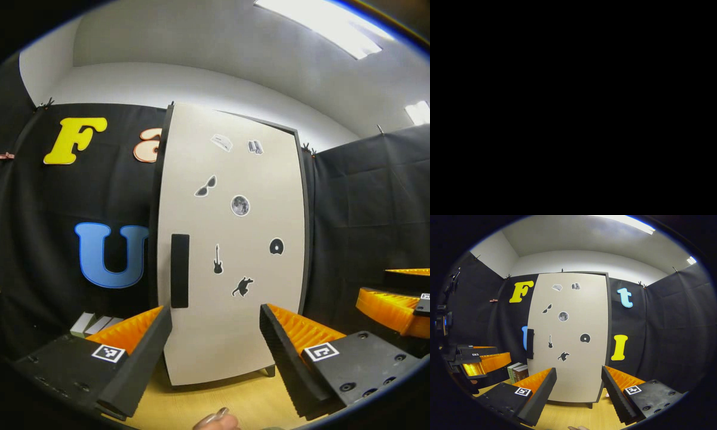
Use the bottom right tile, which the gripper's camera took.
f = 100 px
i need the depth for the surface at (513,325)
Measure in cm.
77.6 centimeters
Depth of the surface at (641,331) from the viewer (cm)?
66.1 centimeters
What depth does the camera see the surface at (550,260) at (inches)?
41.0 inches
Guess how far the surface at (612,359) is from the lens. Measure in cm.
66.8 centimeters
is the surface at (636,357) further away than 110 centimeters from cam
nope
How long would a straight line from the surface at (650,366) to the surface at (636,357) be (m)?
0.170 meters
